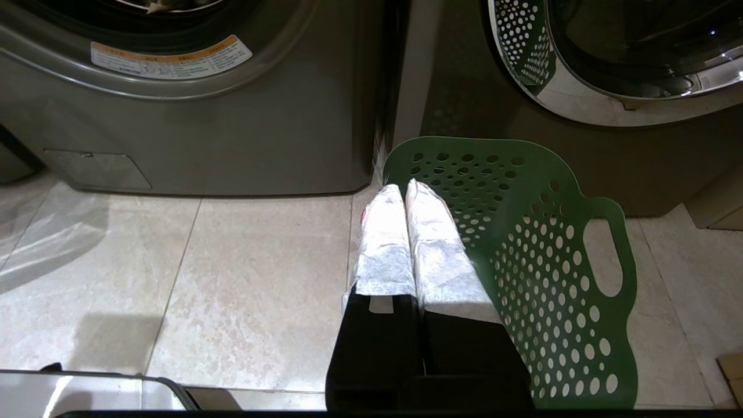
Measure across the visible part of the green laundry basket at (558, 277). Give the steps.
Real span ~ 36.6 cm
Endpoints: (466, 138), (636, 394)
Span in the image = sqrt((636 - 466)**2 + (394 - 138)**2) = 307 px
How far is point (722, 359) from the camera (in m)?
0.69
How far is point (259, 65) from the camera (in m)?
0.56
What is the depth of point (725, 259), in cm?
82.3
